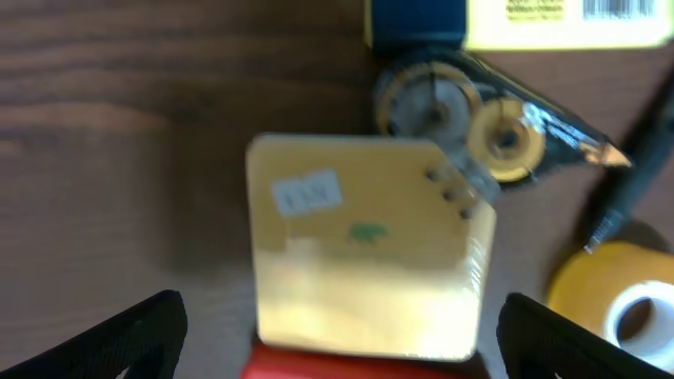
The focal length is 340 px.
Is the pointing axis of your fingers within 5 cm of the tape roll at pixel <607, 280>?
Options: No | Yes

No

How far must you still advance to be level with the tape roll at pixel <607, 280>?
Options: 4.2 cm | 2.5 cm

2.5 cm

